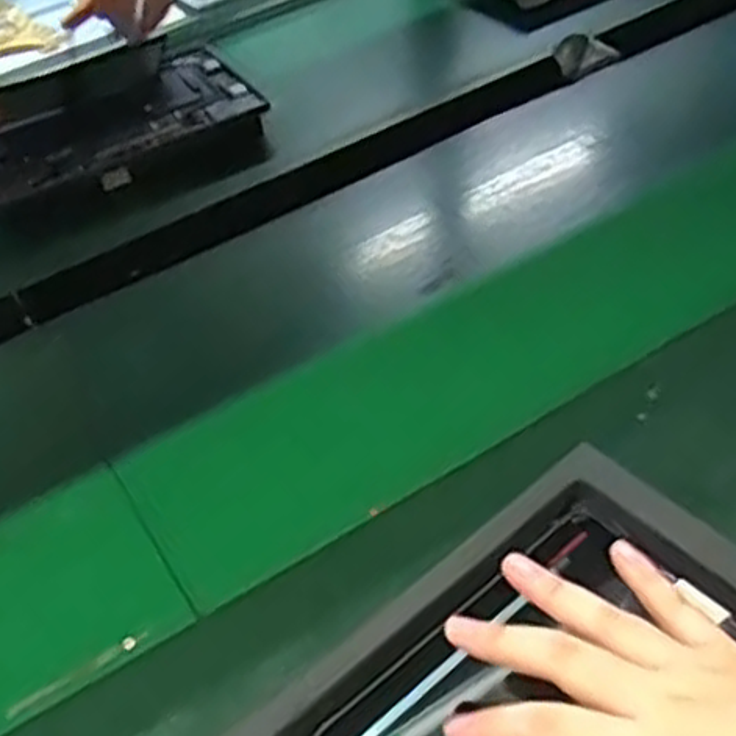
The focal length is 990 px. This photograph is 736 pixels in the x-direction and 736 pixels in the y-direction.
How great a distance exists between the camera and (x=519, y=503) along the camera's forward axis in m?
0.481

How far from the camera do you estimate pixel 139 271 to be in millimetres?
785

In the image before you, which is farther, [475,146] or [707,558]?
[475,146]

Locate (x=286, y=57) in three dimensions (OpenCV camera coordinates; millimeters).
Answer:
(-93, -357, 1124)

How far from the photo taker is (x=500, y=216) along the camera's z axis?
156.3 cm

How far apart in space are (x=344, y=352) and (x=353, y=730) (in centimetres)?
34.2

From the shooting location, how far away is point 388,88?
44.76 inches

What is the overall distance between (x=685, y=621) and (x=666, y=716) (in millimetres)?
48

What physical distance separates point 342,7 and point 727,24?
0.554 metres

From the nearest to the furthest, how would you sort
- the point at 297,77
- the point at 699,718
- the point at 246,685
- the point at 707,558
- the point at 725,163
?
1. the point at 699,718
2. the point at 707,558
3. the point at 246,685
4. the point at 725,163
5. the point at 297,77

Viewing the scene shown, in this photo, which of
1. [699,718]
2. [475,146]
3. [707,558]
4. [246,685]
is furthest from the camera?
[475,146]

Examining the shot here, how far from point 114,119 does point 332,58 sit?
0.294 m

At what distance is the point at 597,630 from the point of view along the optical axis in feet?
1.235

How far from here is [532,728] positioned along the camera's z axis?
0.357 m

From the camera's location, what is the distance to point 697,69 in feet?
4.575

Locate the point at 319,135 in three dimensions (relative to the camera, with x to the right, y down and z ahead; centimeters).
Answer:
(-5.7, -27.5, 115.8)

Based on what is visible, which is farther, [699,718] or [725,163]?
[725,163]

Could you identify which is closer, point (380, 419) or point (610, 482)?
point (610, 482)

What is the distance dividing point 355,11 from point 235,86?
260 millimetres

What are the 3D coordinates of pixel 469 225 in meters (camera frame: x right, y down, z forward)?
(0.161, -0.226, 1.575)

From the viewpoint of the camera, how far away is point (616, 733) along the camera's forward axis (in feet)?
1.145

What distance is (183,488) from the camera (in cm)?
62.6

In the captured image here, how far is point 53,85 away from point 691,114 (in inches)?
37.11
